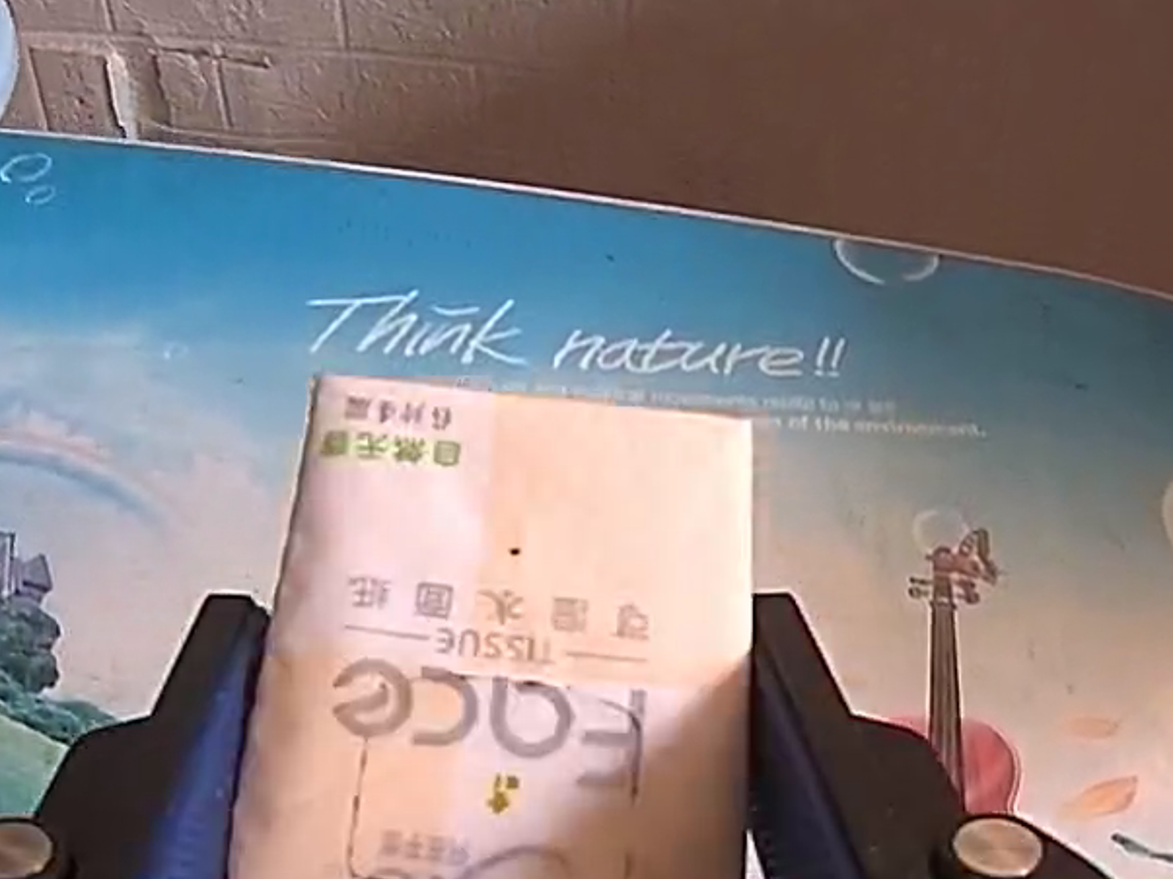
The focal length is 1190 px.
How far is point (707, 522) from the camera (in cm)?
11.5
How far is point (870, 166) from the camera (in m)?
0.756
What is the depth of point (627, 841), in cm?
9.6
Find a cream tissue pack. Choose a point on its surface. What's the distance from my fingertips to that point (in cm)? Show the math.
Where the fingertips would meet: at (506, 639), depth ≈ 12.9 cm
Cream tissue pack: at (514, 685), depth ≈ 10.4 cm
Ahead = object depth − fingertip depth = 10.4 − 12.9 = -2.5 cm
Right of the fingertips ≈ 0.1 cm
Down from the fingertips ≈ -0.3 cm
Straight-line distance = √(ahead² + right² + down²) = √((-2.5)² + 0.1² + (-0.3)²) = 2.5 cm
